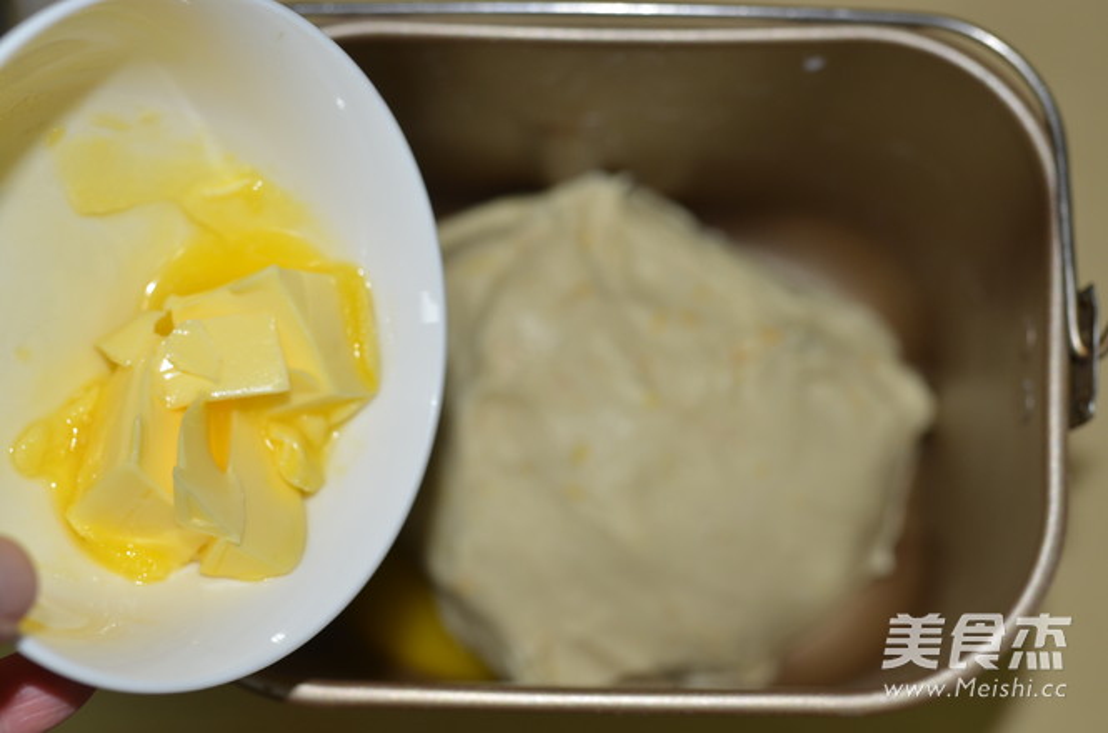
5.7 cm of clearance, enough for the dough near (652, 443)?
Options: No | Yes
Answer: No
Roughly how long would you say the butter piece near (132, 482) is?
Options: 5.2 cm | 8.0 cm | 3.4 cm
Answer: 3.4 cm
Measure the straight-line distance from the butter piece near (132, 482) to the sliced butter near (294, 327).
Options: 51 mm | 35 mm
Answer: 35 mm
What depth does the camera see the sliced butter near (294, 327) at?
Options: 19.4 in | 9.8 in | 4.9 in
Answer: 9.8 in
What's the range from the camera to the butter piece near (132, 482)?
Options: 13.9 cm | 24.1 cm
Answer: 24.1 cm
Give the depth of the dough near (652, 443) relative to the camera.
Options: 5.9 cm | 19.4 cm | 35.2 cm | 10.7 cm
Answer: 35.2 cm
